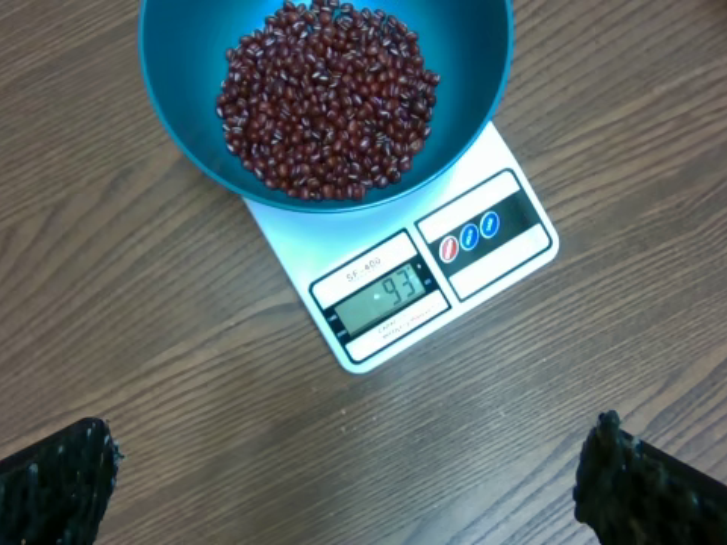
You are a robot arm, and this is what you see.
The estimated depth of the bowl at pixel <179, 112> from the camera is 232 millimeters.
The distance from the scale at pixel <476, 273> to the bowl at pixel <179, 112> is 184 millimeters.
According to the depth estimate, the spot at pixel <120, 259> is 310 millimeters from the camera.
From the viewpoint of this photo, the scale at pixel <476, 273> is 296 millimeters away.
